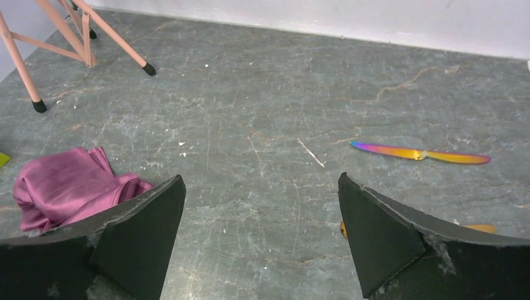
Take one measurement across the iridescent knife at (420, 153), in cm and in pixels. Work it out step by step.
Actual size ≈ 20.3 cm
Endpoints: (357, 147), (489, 161)
Apparent size = sqrt((489 - 357)^2 + (161 - 147)^2) = 133 px
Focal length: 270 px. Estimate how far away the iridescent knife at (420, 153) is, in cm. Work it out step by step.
Distance from the camera = focal length * actual size / apparent size = 270 * 20.3 / 133 = 41.2 cm
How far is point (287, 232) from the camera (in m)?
0.394
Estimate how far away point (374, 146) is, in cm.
45.3
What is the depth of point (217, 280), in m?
0.368
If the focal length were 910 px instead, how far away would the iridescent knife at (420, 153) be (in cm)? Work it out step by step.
Distance from the camera = focal length * actual size / apparent size = 910 * 20.3 / 133 = 138.9 cm
